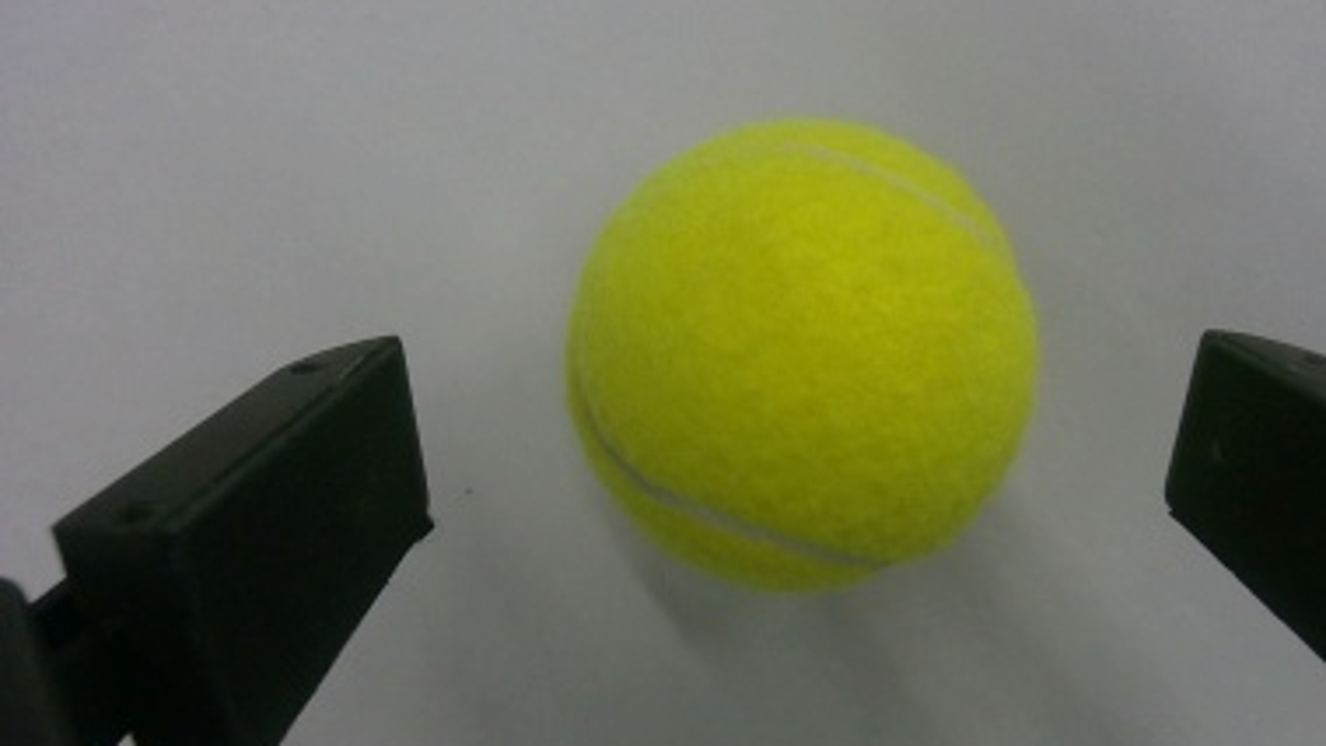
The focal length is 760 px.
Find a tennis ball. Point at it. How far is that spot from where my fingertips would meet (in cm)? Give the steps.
Where the fingertips would meet: pixel (800, 418), depth ≈ 11.2 cm
Tennis ball: pixel (802, 355), depth ≈ 8.3 cm
Forward = object depth - fingertip depth = 8.3 - 11.2 = -2.9 cm
Right of the fingertips ≈ -0.2 cm
Down from the fingertips ≈ -0.9 cm
Distance = sqrt(forward^2 + right^2 + down^2) = sqrt((-2.9)^2 + (-0.2)^2 + (-0.9)^2) = 3.0 cm
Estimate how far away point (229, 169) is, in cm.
15.8
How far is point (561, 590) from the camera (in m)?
0.141
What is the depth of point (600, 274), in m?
0.098
